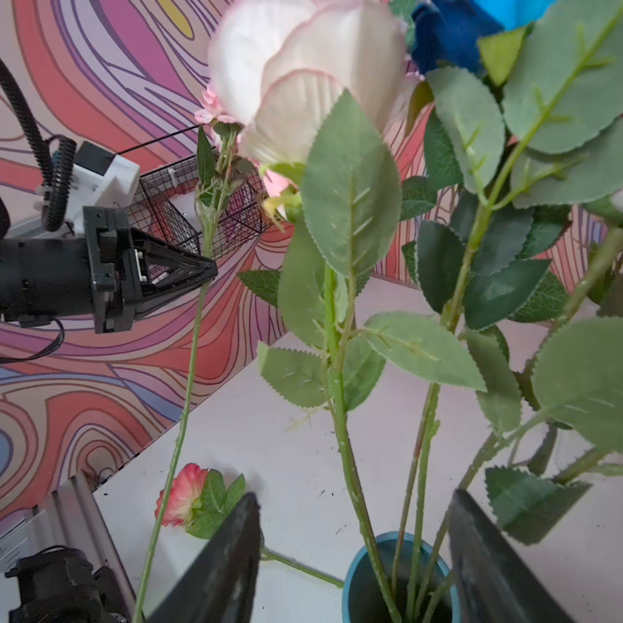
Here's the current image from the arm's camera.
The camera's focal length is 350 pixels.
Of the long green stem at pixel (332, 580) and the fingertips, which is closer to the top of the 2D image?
The fingertips are closer to the top edge than the long green stem at pixel (332, 580).
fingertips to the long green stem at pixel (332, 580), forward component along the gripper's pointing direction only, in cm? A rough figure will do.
Still 17 cm.
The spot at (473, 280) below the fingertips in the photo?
No.
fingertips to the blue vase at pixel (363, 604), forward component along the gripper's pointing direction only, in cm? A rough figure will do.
Still 6 cm.
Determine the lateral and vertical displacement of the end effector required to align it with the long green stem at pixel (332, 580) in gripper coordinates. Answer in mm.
Move 24 mm to the left and 359 mm down.
